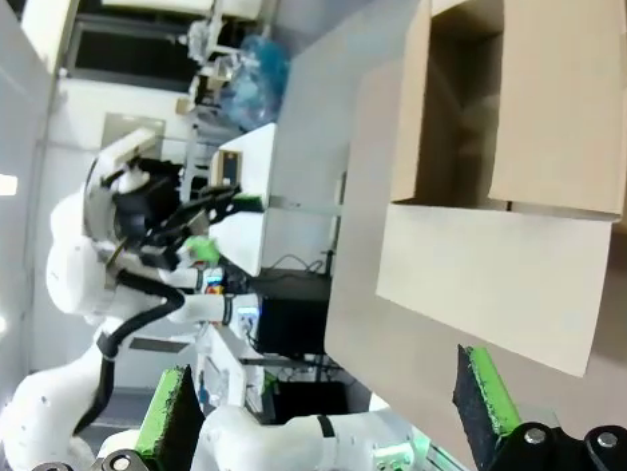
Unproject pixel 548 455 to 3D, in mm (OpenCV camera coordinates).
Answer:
(51, 47, 90)

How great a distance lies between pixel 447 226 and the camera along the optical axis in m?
0.514

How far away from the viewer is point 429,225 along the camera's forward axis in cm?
54.4

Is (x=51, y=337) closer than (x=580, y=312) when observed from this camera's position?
No

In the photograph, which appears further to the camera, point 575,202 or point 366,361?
point 366,361

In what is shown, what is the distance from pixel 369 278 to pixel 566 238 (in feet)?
1.776

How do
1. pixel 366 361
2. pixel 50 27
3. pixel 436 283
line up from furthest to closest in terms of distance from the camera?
pixel 50 27
pixel 366 361
pixel 436 283

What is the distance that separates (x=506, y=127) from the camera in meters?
0.401

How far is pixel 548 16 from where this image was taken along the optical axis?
362mm

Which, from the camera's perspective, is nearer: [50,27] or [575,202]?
[575,202]

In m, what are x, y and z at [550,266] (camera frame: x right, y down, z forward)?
(0.199, 0.025, 0.375)

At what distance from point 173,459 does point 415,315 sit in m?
0.662

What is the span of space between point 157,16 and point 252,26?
0.988 meters

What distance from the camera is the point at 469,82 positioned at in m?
0.651

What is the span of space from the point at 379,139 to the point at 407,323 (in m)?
0.348

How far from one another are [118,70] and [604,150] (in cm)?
453.2

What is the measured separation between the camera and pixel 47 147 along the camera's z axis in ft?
12.789

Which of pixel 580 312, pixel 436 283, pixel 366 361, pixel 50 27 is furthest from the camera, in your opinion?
pixel 50 27

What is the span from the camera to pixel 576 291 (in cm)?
34.5

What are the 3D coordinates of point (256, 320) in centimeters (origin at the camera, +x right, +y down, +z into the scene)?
(-23.7, 35.0, 198.1)

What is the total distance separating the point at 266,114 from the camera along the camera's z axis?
3.086 m

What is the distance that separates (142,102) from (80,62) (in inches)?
29.68

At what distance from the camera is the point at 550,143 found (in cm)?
36.6
